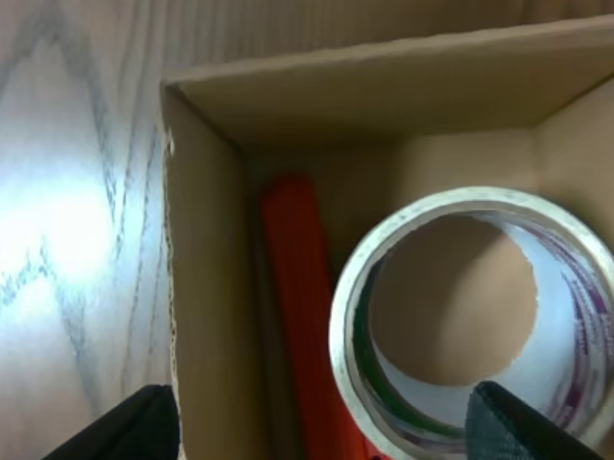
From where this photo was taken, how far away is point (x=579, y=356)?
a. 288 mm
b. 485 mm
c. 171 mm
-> c
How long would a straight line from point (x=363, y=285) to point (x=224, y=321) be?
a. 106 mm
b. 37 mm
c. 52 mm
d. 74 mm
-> c
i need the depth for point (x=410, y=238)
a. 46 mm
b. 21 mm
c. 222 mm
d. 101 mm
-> c
